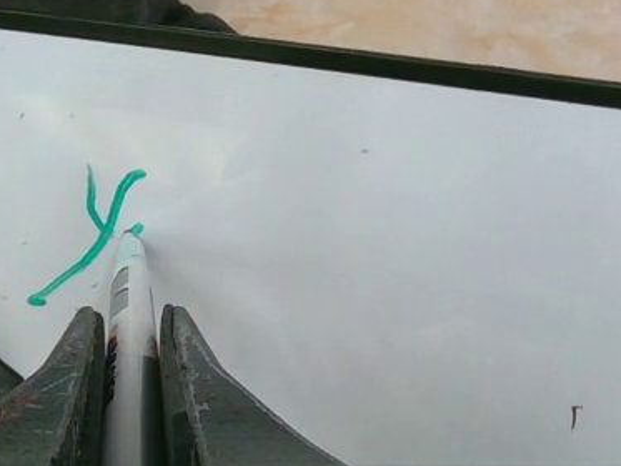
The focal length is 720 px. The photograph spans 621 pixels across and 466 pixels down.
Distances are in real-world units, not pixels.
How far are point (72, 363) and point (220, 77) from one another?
103 millimetres

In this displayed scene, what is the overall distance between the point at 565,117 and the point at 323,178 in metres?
0.058

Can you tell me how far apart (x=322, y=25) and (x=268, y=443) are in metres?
0.419

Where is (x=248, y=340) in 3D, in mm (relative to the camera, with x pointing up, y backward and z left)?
(-31, -212, 19)

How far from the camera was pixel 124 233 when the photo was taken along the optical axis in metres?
0.204

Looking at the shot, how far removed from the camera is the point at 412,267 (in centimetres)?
20.0

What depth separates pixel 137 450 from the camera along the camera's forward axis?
96mm

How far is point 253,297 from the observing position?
0.207 m

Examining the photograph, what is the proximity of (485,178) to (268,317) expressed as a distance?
0.225 feet

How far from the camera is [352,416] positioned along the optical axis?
21.9 centimetres

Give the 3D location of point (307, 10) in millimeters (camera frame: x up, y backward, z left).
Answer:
(145, -478, 4)

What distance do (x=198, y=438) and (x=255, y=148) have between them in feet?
0.392

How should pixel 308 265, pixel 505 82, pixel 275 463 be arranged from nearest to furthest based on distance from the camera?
pixel 275 463 < pixel 505 82 < pixel 308 265

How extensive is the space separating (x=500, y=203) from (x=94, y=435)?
129 mm

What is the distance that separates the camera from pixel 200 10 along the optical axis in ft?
1.553

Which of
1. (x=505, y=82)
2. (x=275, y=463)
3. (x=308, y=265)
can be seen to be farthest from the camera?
(x=308, y=265)

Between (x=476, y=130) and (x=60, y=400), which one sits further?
(x=476, y=130)

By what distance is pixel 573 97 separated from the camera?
181 mm

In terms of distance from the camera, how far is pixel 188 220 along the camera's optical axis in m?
0.201

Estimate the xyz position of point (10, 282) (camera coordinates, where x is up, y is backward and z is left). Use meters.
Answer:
(-0.016, -0.214, 0.094)

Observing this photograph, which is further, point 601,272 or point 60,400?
point 601,272

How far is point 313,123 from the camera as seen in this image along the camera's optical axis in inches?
7.42
